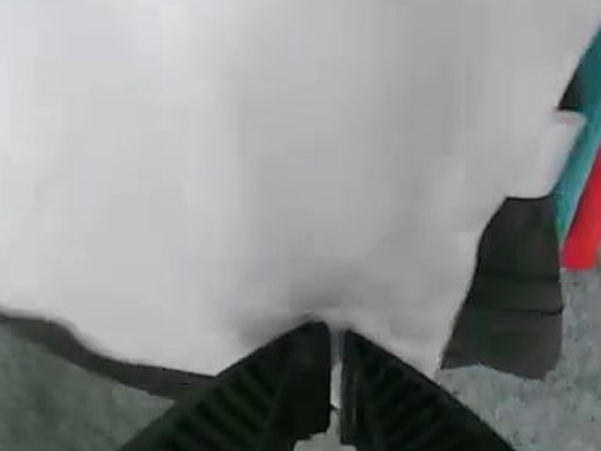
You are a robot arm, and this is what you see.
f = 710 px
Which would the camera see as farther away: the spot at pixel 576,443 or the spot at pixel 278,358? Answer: spot at pixel 576,443
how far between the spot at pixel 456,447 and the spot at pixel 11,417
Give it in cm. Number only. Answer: 18.0
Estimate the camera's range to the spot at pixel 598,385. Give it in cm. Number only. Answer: 20.6
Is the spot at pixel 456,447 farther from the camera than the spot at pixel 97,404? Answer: no
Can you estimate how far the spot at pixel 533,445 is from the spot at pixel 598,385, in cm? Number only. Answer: 2.9
